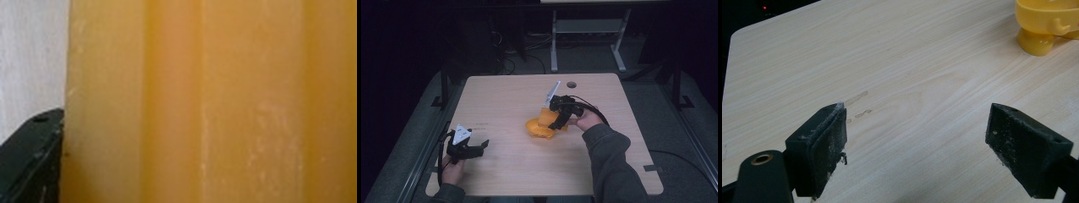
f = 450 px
> What's the distance to the translucent orange ribbed block at (x=246, y=59) from the camera position?
a. 145 millimetres
b. 81 millimetres
b. 81 millimetres
> Is the surface at (x=219, y=77) less than 40 millimetres from the camera?
a. No
b. Yes
a. No
> In this picture, how far from the camera is the surface at (x=300, y=178)?
a. 49 millimetres
b. 79 millimetres
b. 79 millimetres
> How much distance separates the camera from the surface at (x=185, y=148)?
a. 44 millimetres
b. 80 millimetres
b. 80 millimetres
> Give me the depth of the surface at (x=277, y=52).
a. 348 millimetres
b. 168 millimetres
c. 81 millimetres
c. 81 millimetres
> Estimate how far from the lens the surface at (x=71, y=156) is.
a. 158 millimetres
b. 44 millimetres
c. 84 millimetres
c. 84 millimetres
> Tell me the distance from the viewpoint to the surface at (x=173, y=154).
a. 80 millimetres
b. 140 millimetres
c. 46 millimetres
a. 80 millimetres
